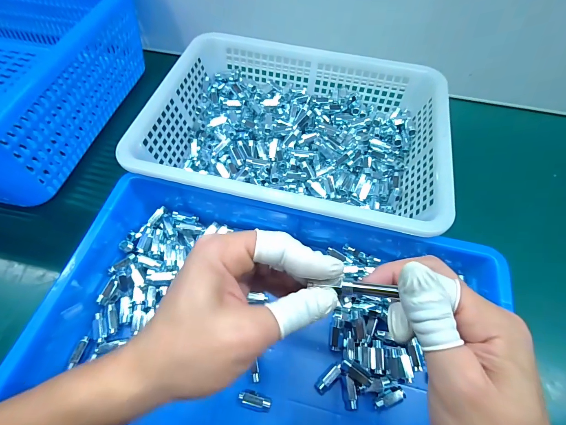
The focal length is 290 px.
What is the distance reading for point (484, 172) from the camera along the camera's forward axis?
903 millimetres

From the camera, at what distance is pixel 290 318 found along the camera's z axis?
0.503ft

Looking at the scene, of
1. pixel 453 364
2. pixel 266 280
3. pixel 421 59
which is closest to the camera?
pixel 453 364

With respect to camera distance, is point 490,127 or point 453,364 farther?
point 490,127

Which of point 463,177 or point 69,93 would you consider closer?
point 69,93

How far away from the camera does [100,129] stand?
0.39m

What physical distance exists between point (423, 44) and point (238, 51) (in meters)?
0.74

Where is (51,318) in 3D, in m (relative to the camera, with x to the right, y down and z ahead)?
(-0.186, 0.086, 0.230)

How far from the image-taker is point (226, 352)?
137 millimetres

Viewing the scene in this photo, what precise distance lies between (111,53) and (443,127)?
0.41 metres

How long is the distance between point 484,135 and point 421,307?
3.072ft

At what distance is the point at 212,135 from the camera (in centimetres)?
35.9

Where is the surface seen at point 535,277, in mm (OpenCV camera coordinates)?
(783, 202, 899)

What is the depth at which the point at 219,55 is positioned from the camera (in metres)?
0.38

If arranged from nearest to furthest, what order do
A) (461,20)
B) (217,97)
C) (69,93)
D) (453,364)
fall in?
(453,364) < (69,93) < (217,97) < (461,20)

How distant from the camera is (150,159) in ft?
1.01

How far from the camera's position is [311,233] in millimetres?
309

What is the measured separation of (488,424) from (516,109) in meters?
0.91

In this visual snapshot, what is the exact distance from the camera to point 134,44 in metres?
0.41

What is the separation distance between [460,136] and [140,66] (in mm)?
914

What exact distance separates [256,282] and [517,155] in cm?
93.7

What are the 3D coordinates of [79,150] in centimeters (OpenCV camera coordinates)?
(-25.3, -7.7, 35.6)

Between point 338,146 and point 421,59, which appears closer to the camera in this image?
point 338,146
